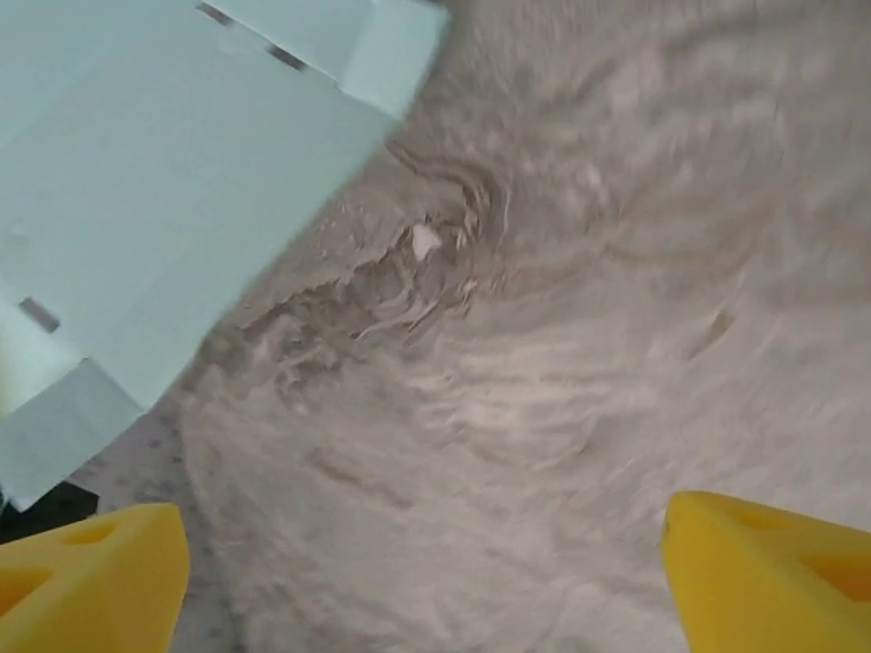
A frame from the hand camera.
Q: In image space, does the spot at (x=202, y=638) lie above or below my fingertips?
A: below
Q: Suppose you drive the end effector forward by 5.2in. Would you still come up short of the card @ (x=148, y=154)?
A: yes
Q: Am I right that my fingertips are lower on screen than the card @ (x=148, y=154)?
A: yes
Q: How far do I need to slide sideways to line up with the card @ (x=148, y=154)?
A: left by 4.2in
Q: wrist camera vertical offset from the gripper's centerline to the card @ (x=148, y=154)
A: up by 0.7in
